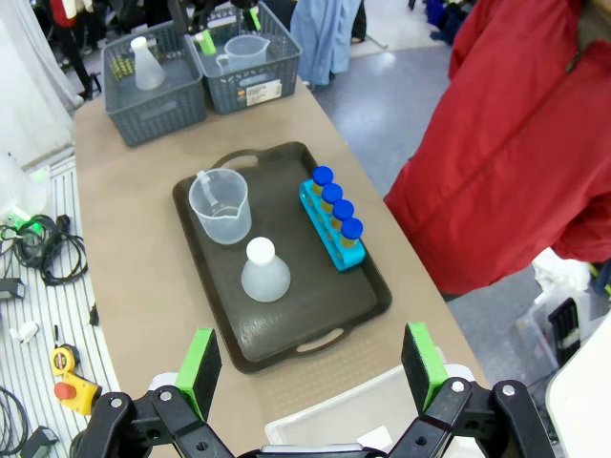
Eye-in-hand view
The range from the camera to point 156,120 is 678 millimetres.
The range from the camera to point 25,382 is 588 millimetres.
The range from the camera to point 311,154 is 727 millimetres.
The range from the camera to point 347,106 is 2059 millimetres.
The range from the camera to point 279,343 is 556 millimetres.
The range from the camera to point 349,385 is 532 millimetres.
